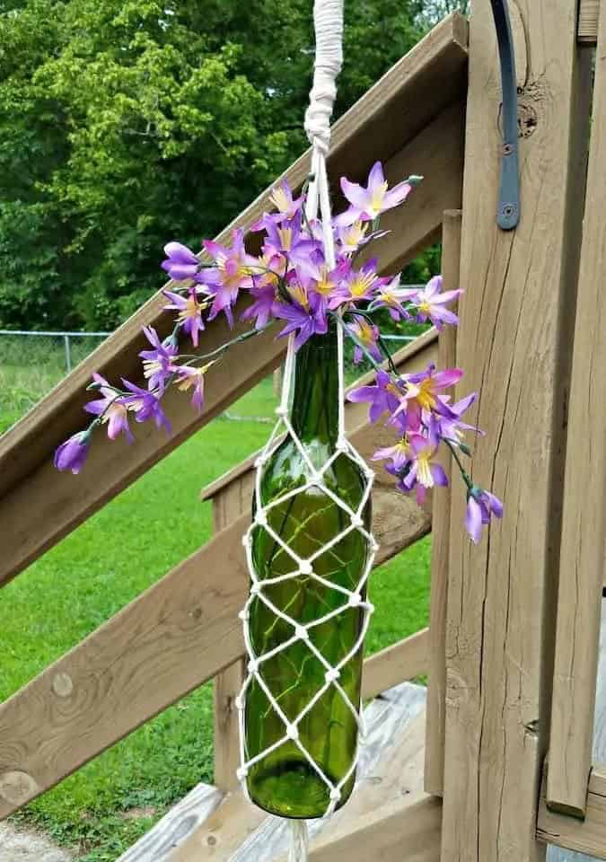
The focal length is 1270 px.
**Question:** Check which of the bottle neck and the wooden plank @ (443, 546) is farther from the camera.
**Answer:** The wooden plank.

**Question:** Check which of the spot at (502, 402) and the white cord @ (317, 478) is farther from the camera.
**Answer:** The spot at (502, 402).

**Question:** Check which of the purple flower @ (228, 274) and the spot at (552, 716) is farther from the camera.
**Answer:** The spot at (552, 716).

